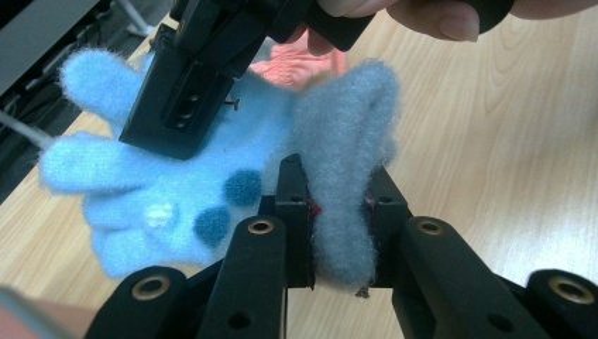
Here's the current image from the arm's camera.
<question>Based on this photo, what's the distance between point (x=528, y=130) and point (x=138, y=102)?
A. 27.3 cm
B. 53.8 cm</question>
<answer>A</answer>
<question>closer to camera: point (x=66, y=221) or point (x=543, y=117)?
A. point (x=543, y=117)
B. point (x=66, y=221)</question>
<answer>A</answer>
<question>how much behind point (x=138, y=102) is point (x=528, y=130)
A. 14.3 cm
B. 6.7 cm
C. 30.5 cm
D. 64.9 cm</question>
<answer>A</answer>
<question>Relative to the camera, is point (x=354, y=160) nearer than point (x=263, y=312)?
A. No
B. Yes</question>
<answer>A</answer>
<question>How far back from the lens is point (x=389, y=271)?
A. 4.9 cm
B. 3.1 cm
C. 12.3 cm
D. 7.8 cm</question>
<answer>D</answer>
<question>What's the distance between point (x=263, y=312) and point (x=389, y=271)?
A. 4.2 cm
B. 8.8 cm</question>
<answer>A</answer>
